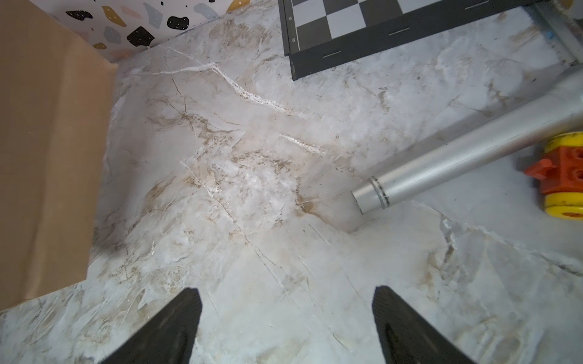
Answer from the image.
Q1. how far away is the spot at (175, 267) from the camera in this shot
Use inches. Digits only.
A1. 10.0

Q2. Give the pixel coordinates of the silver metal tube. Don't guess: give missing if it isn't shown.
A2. (457, 157)

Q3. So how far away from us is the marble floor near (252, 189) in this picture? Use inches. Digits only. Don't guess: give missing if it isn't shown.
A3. 10.2

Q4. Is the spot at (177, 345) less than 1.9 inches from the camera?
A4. no

